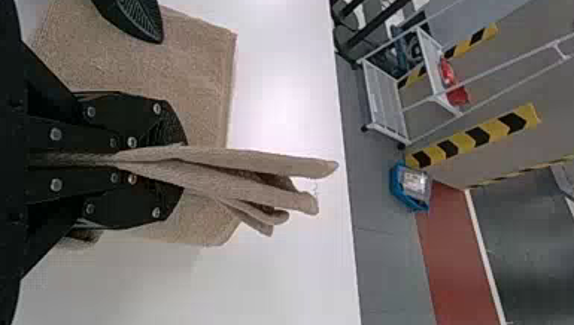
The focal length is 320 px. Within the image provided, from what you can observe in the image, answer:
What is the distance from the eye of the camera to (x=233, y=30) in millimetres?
435

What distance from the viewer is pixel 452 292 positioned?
6.835 ft

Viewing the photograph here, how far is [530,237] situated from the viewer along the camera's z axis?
3.37 meters

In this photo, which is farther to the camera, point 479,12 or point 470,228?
point 470,228

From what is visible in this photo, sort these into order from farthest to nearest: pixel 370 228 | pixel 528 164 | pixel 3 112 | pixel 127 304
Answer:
pixel 528 164
pixel 370 228
pixel 127 304
pixel 3 112

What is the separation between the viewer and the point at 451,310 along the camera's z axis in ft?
6.57

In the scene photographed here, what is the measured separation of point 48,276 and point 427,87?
7.741 feet

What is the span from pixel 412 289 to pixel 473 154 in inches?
36.98

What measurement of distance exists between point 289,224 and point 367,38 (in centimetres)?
244.0

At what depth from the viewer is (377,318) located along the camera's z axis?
158.7 cm

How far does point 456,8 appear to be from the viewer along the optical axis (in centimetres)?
217.9

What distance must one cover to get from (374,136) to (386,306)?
102.6 centimetres

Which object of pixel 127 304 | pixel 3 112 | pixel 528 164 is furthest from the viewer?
pixel 528 164

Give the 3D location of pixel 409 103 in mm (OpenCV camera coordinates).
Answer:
(882, -425, 2296)

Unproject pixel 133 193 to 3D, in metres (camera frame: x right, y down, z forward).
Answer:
(-0.084, 0.017, 0.179)

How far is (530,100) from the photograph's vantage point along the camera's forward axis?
5.466 ft

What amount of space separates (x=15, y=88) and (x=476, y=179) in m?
2.74

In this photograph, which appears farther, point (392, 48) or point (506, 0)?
point (392, 48)

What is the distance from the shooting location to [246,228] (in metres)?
0.34

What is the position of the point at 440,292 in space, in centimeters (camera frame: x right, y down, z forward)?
(96.3, 81.8, 199.8)

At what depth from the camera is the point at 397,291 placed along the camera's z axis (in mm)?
1746

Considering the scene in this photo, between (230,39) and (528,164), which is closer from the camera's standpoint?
(230,39)

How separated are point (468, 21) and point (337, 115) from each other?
7.051 ft
